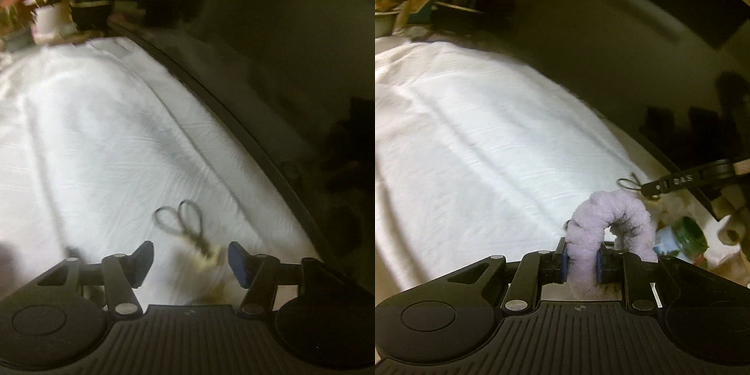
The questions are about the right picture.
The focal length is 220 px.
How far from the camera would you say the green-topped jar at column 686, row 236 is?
26.6 centimeters.
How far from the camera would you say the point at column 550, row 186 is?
28.7 centimeters.
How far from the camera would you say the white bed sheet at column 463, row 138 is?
27.8 centimeters.
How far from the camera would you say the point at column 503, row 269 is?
8.7 centimeters.
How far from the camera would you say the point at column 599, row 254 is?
10.6 centimeters.
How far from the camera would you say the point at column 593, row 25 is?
33.8 centimeters.
